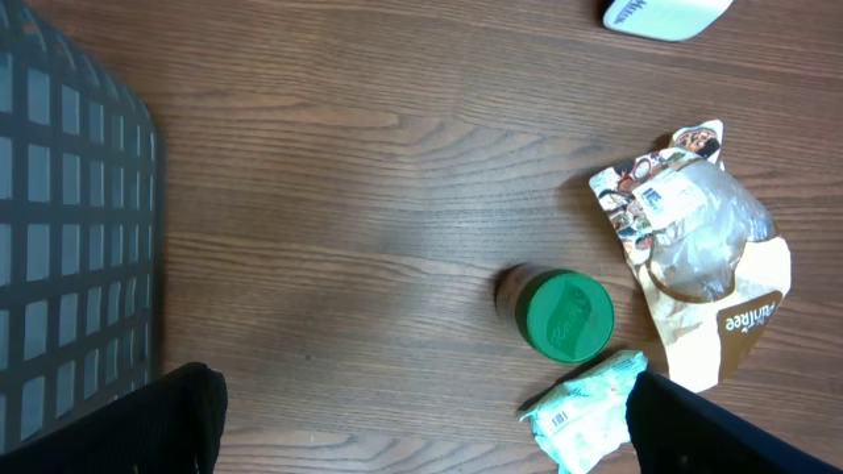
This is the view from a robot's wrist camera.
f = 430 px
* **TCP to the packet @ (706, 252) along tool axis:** 9.7 in
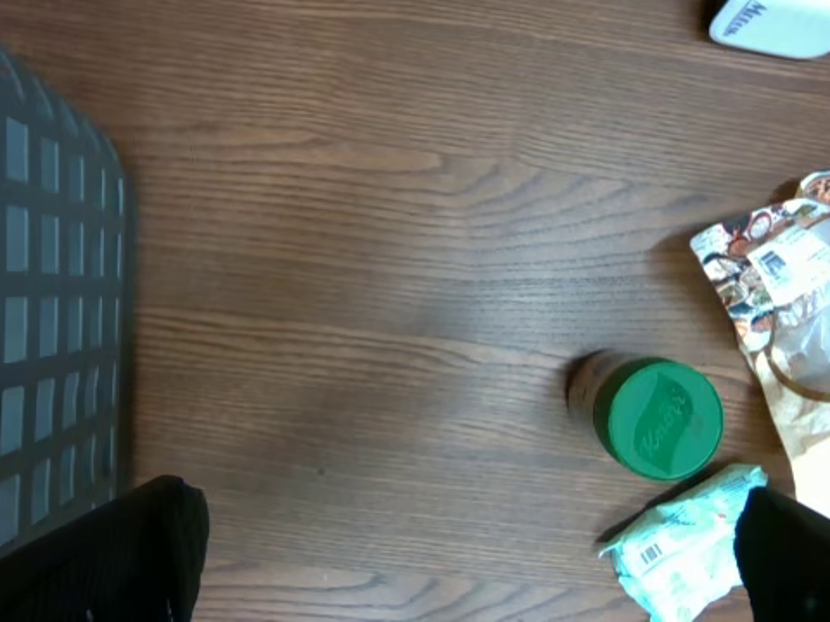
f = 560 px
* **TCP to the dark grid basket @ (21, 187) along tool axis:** 5.8 in
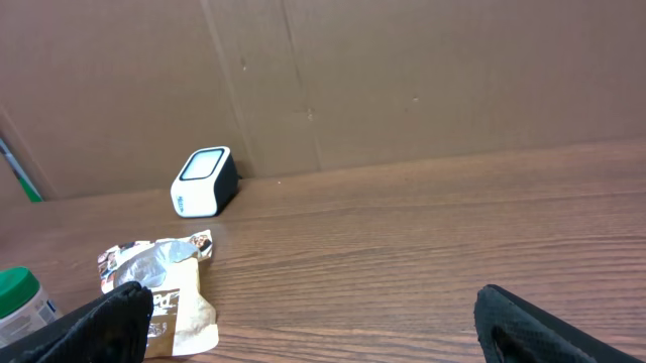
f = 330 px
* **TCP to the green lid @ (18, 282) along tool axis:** 7.7 in
